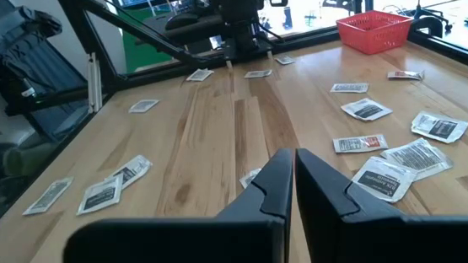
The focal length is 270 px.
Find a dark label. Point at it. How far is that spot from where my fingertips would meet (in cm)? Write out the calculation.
Where the fingertips would meet: at (297, 158), depth ≈ 10.9 cm
Dark label: at (376, 181), depth ≈ 28.3 cm
Forward = object depth − fingertip depth = 28.3 − 10.9 = 17.4 cm
Right of the fingertips ≈ 9.9 cm
Down from the fingertips ≈ 5.4 cm
Total distance = √(forward² + right² + down²) = √(17.4² + 9.9² + 5.4²) = 20.7 cm
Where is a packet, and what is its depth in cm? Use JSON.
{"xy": [439, 127], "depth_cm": 33.8}
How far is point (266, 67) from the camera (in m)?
0.642
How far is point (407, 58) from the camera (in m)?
0.535
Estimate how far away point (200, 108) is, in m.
0.522
